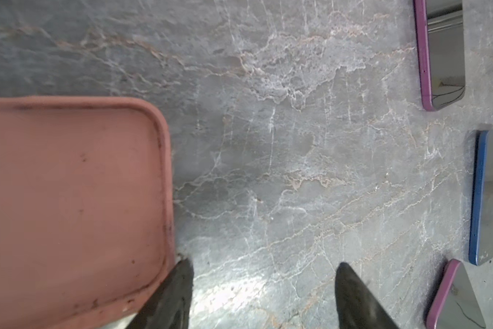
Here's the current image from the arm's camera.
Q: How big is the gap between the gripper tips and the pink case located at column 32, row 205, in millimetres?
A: 82 mm
